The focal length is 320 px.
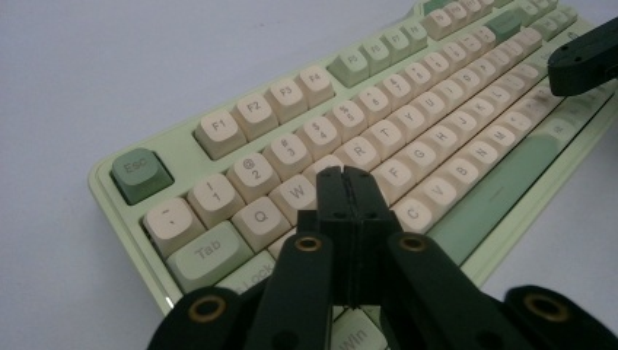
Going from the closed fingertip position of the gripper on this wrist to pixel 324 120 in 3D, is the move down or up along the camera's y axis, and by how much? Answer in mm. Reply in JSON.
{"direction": "up", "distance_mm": 34}

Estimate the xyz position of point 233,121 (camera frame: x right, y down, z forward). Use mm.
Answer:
(-34, -24, 145)

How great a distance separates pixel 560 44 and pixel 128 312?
32.6 centimetres

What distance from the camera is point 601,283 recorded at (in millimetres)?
158

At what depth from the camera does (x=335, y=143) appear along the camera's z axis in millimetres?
153

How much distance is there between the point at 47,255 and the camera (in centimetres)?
14.1

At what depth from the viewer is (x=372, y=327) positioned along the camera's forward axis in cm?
10.9

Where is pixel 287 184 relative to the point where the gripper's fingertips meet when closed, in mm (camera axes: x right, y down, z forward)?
(-19, -4, 23)

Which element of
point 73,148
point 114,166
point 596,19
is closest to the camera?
point 114,166

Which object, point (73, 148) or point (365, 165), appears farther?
point (73, 148)

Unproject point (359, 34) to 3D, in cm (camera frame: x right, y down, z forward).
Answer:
(4.1, -11.7, 26.1)

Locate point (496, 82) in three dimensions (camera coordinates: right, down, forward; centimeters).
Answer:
(11.7, -5.8, 19.7)

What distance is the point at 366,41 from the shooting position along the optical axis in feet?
0.617

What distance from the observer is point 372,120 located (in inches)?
6.49

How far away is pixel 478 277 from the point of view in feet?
0.431

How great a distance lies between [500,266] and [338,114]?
112mm

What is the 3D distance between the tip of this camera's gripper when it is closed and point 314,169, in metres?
0.031

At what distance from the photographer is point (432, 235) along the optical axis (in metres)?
0.135

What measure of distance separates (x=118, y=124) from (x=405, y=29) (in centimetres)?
18.6

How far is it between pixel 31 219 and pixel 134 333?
0.078 m

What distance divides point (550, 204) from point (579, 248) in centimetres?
2.7

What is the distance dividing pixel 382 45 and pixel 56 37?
0.227 meters

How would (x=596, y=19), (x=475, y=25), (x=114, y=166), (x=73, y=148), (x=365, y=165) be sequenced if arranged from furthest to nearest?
1. (x=596, y=19)
2. (x=475, y=25)
3. (x=73, y=148)
4. (x=365, y=165)
5. (x=114, y=166)

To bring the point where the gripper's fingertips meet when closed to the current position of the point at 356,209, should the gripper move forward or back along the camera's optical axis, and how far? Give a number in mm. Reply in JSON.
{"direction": "back", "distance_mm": 36}

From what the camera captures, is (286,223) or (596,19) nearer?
(286,223)

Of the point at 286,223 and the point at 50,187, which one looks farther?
the point at 50,187

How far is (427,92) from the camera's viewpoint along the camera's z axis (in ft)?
0.586
